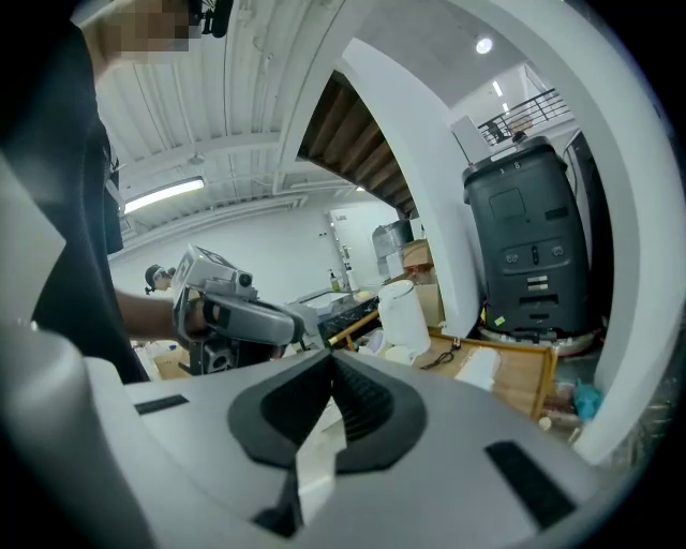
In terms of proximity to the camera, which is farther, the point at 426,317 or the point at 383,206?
the point at 383,206

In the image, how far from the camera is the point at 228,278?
194 millimetres

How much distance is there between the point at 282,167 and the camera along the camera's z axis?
205.8 cm

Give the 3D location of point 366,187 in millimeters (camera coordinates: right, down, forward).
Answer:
(516, -1460, 2505)

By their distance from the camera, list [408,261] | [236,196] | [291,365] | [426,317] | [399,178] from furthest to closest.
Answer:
[236,196] → [399,178] → [408,261] → [426,317] → [291,365]

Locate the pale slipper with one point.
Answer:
(478, 369)

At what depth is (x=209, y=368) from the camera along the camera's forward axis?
0.143 metres

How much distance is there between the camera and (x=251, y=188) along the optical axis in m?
2.630

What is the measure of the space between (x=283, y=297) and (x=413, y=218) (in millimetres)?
2659

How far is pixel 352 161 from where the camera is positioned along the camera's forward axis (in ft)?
6.659

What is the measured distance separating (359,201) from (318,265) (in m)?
2.079

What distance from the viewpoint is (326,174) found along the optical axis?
2.775 metres

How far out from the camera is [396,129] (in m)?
0.722

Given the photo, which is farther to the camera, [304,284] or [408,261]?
[304,284]

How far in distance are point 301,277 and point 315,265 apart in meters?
0.396

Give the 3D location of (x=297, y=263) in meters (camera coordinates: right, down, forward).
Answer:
(-0.785, -0.229, 3.321)

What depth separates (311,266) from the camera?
3425mm

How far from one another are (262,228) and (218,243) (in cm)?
92.8
